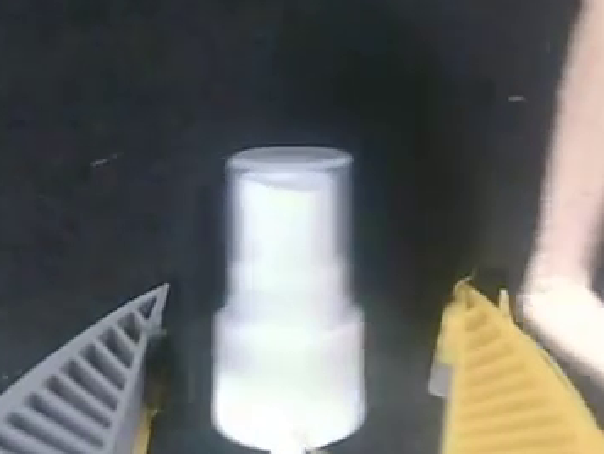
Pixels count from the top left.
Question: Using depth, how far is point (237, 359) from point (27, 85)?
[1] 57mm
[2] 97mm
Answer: 1

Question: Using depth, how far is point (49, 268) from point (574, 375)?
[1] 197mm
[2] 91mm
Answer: 2

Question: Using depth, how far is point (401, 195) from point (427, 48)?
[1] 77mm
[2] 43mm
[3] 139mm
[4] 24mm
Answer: 4

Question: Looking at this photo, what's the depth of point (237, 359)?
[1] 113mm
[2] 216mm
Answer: 1

